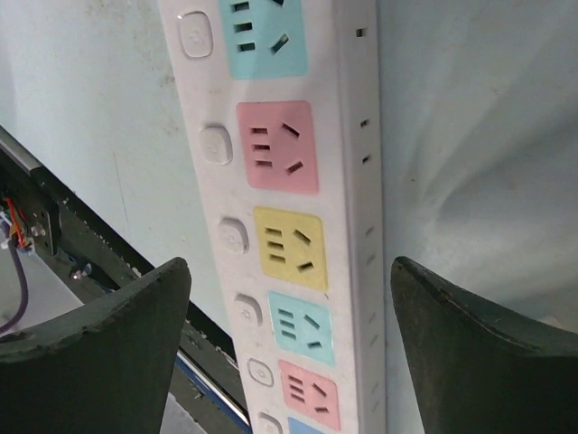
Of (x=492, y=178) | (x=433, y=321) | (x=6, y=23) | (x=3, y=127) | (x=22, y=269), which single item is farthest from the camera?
(x=22, y=269)

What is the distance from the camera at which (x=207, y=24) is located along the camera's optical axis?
13.8 cm

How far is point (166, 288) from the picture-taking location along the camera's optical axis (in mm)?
124

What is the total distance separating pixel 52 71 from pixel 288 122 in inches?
8.69

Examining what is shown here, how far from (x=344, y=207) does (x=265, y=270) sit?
0.181 ft

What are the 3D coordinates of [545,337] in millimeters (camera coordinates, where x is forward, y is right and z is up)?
(71, 47, -22)

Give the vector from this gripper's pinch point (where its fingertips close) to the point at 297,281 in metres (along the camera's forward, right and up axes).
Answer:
(0.015, 0.004, -0.009)

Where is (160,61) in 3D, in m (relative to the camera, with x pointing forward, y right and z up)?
(0.203, -0.068, 0.081)

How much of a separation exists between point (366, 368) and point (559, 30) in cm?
14.1

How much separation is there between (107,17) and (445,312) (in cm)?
22.6

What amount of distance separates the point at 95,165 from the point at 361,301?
22.6 cm

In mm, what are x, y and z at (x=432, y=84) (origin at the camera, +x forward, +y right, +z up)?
(132, 49, 45)

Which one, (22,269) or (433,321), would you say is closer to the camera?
(433,321)

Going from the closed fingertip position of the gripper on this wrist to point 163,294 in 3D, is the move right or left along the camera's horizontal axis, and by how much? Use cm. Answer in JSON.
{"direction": "left", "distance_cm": 3.9}

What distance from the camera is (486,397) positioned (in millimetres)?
75

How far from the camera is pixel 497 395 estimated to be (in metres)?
0.071

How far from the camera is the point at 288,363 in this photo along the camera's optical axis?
193 millimetres

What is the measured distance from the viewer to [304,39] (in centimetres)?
11.9

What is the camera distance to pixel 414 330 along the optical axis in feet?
0.393

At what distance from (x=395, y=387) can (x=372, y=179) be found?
4.67 inches

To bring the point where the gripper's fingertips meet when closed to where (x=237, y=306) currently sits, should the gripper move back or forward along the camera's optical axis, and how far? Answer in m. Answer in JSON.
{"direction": "forward", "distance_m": 0.045}

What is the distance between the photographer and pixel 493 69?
12.0cm

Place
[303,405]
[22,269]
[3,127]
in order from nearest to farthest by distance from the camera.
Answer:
[303,405] < [3,127] < [22,269]

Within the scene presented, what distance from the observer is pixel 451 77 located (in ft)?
0.420

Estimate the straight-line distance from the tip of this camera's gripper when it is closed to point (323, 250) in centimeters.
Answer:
1.4

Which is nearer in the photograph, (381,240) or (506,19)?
(506,19)

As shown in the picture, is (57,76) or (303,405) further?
(57,76)
